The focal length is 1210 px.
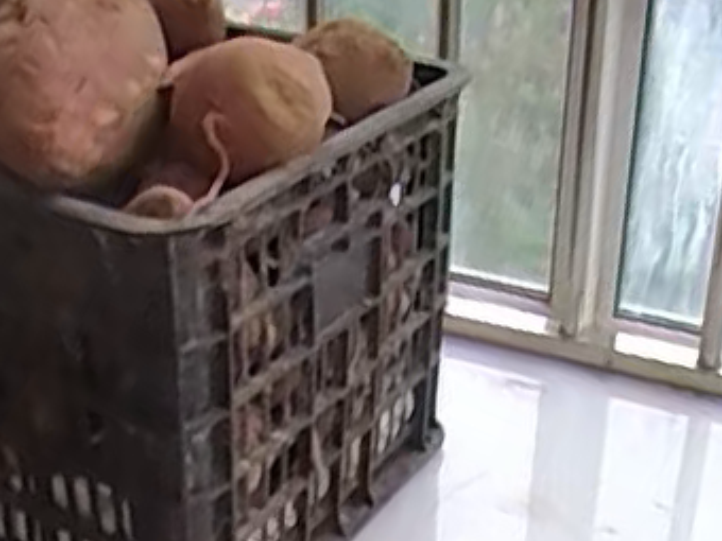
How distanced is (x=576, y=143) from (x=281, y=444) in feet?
1.371

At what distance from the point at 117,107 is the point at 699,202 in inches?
22.16

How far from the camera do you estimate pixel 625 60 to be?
0.976 meters

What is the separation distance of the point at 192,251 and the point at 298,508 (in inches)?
9.43

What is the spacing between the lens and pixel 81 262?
2.083 ft

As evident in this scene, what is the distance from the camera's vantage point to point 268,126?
2.086 feet

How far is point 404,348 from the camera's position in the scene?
0.855 metres

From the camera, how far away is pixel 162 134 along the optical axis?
658mm

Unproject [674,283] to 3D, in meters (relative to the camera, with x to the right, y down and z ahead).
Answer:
(0.287, 0.012, 1.104)

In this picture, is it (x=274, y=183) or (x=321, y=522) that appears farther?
(x=321, y=522)

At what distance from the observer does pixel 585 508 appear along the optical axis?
89.0 cm

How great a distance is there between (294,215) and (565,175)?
1.356ft

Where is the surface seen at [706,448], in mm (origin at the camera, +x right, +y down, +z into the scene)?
(283, 146, 988)

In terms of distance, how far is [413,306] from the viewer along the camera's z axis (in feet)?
2.777

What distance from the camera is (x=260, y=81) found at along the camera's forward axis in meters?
0.634

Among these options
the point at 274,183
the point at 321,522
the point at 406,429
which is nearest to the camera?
the point at 274,183

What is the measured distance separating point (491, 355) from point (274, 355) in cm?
40.8

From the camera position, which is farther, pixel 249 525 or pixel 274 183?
pixel 249 525

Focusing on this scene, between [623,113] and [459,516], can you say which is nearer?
[459,516]

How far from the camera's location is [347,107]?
73.6 cm

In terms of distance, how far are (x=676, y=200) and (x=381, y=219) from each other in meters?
0.365

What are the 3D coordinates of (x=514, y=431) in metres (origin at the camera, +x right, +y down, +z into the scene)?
(0.128, 0.134, 1.006)

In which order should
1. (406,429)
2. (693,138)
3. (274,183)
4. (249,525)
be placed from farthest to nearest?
(693,138) → (406,429) → (249,525) → (274,183)
